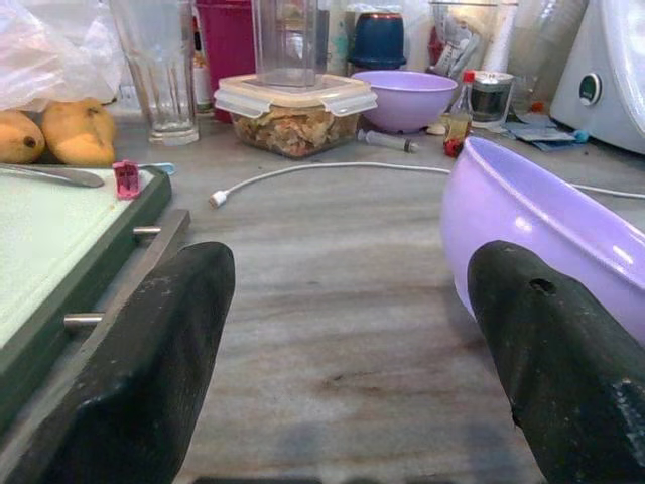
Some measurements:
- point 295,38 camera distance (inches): 16.1
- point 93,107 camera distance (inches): 15.6
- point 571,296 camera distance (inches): 2.7
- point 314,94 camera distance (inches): 15.9
